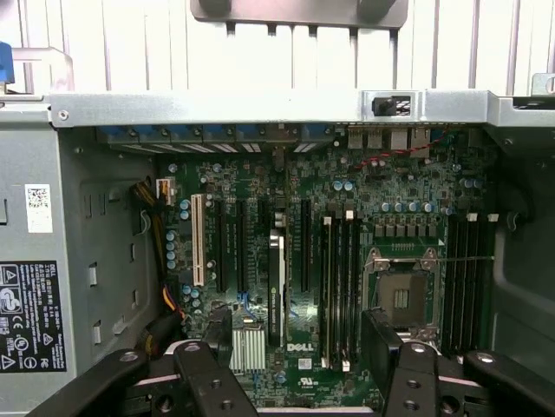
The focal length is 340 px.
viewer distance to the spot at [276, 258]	26.4 centimetres.
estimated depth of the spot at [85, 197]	20.4 centimetres.
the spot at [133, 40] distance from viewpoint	32.7 centimetres.
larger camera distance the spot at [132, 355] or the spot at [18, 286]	The spot at [18, 286].
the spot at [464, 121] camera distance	17.4 centimetres.
